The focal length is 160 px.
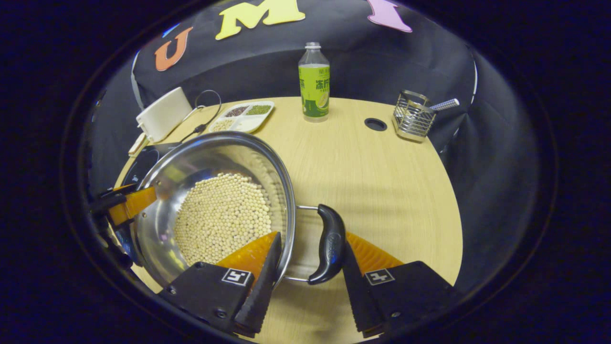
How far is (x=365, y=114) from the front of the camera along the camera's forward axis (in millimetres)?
359

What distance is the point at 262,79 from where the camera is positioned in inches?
17.45

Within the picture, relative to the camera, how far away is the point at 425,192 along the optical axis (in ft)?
0.68

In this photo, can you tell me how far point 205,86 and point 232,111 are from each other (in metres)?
0.32

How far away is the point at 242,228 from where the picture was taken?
18.6 centimetres

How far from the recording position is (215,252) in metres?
0.16

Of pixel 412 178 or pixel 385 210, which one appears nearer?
pixel 385 210

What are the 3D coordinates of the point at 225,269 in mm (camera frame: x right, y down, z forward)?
(-49, 63, 65)

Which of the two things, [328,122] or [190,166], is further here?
[328,122]

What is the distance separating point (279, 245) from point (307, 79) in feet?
1.03

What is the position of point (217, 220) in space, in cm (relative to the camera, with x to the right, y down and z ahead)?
(-13.5, 7.5, 19.3)

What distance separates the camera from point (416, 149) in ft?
0.89

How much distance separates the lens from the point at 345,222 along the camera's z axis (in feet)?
0.64

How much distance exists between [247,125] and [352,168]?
0.27 metres

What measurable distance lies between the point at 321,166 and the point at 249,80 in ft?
1.65

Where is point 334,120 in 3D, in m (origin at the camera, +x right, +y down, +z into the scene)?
(0.066, -0.154, 0.343)

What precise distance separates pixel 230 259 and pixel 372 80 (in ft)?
2.07

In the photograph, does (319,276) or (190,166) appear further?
(190,166)

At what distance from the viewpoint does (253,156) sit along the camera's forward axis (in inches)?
7.50

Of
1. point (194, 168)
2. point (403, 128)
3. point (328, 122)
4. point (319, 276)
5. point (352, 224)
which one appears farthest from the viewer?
point (328, 122)

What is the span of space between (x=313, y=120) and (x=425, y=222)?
0.33 meters

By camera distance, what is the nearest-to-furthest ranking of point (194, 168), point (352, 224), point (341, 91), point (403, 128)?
point (352, 224), point (194, 168), point (403, 128), point (341, 91)

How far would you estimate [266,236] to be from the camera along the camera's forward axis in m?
0.13
